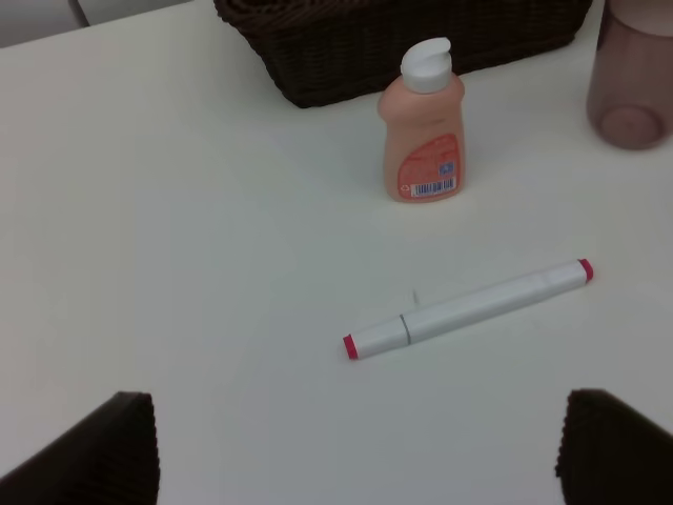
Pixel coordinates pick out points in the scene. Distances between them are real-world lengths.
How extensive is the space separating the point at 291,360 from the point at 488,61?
29.0cm

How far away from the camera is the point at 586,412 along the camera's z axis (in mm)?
107

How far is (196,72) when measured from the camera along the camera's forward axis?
549 millimetres

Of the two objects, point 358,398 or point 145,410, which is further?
point 358,398

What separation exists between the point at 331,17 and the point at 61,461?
0.392 m

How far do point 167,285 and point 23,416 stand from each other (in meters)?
0.113

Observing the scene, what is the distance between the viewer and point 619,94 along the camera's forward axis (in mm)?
419

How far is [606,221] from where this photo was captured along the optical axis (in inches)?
16.60

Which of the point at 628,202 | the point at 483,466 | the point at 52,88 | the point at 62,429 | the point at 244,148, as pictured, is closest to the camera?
the point at 483,466

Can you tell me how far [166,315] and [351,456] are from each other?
0.151m

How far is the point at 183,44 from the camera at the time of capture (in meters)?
0.572

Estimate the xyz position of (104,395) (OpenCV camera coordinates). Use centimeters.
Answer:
(-13.8, 8.7, 38.6)

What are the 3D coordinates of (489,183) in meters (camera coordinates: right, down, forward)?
(0.108, -0.046, 0.450)

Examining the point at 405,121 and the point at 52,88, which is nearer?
the point at 405,121

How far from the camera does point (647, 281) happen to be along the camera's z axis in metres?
0.393

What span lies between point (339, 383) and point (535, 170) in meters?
0.207

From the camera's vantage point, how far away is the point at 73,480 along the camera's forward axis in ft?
0.274

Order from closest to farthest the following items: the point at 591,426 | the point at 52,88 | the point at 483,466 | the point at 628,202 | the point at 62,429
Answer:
1. the point at 591,426
2. the point at 483,466
3. the point at 62,429
4. the point at 628,202
5. the point at 52,88

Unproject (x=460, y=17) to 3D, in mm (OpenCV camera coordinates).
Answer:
(90, -168, 466)

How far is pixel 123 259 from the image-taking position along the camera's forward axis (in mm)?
443

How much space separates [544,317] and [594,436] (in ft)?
0.965

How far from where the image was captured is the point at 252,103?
0.521 m

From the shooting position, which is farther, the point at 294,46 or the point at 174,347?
the point at 294,46
